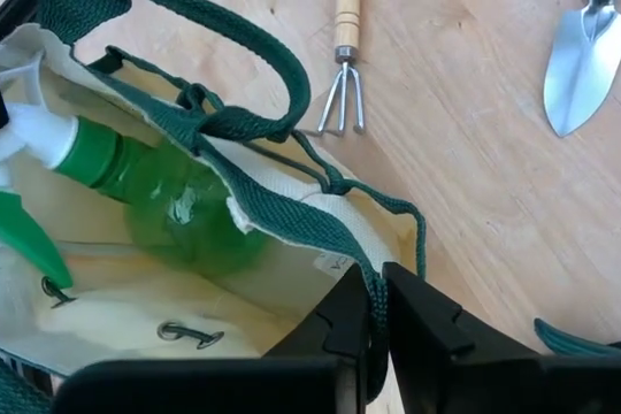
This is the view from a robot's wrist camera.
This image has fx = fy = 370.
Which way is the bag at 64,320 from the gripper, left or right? Left.
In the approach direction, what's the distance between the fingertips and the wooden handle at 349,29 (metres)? Around 0.181 metres.
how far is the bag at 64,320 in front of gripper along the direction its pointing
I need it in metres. Around 0.033 metres.
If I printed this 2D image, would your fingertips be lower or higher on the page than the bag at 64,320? Higher.
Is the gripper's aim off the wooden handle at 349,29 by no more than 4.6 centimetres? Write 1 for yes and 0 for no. 0
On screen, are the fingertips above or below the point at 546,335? Above.
